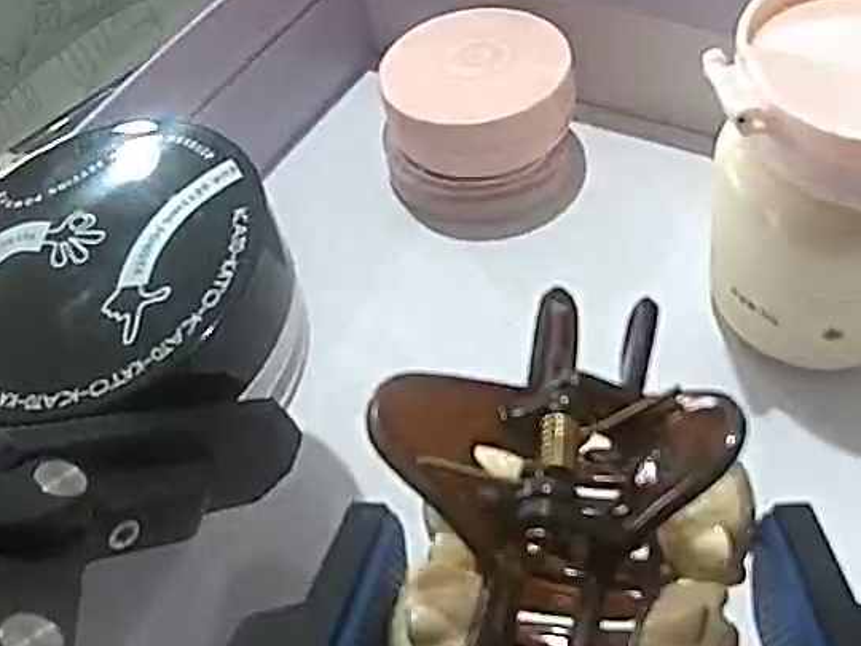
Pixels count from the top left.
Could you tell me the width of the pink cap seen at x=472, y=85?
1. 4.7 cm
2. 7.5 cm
1
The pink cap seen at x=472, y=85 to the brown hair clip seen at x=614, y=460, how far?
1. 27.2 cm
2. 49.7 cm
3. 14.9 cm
3
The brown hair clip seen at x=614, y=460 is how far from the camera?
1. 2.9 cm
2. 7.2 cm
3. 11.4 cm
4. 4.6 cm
3
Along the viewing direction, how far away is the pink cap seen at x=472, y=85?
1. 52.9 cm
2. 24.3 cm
2
